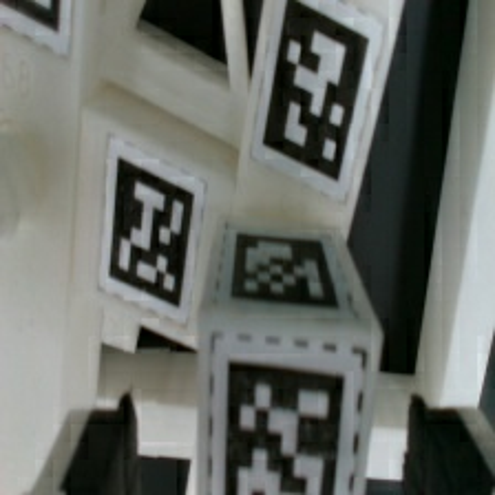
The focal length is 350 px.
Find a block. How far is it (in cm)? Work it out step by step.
Location: (49, 23)
Endpoints: (9, 27), (69, 27)
Span in the image = 69 - 9 = 60 px
Physical span ≈ 1.5 cm
Distance from the camera = focal length · physical span / span in the image = 350 · 1.5 / 60 = 8.8 cm
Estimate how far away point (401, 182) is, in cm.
18.6
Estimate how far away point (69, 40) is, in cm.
8.5
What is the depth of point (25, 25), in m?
0.084
